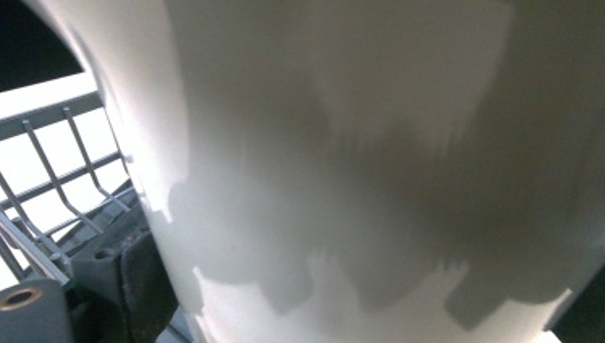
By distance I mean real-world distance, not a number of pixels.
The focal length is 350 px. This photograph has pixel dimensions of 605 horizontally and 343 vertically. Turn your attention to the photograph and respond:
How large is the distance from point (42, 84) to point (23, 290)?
19.20 inches

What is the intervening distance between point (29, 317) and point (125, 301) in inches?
0.55

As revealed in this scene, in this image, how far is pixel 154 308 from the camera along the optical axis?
0.073 m

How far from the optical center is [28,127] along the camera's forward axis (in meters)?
0.179

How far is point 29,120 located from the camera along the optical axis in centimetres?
18.0

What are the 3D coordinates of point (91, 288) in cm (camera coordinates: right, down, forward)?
(-3.8, 2.1, 6.4)

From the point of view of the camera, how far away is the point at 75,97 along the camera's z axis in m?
0.194

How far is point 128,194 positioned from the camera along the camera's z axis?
23.0 cm

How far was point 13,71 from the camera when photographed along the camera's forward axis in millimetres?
435

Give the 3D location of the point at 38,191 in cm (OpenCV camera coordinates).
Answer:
(-14.3, 1.1, 19.5)

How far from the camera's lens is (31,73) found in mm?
448

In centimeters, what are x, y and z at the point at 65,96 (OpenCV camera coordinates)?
(-28.2, -8.9, 42.7)

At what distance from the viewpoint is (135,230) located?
0.071 m

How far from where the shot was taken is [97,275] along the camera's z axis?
2.49 inches
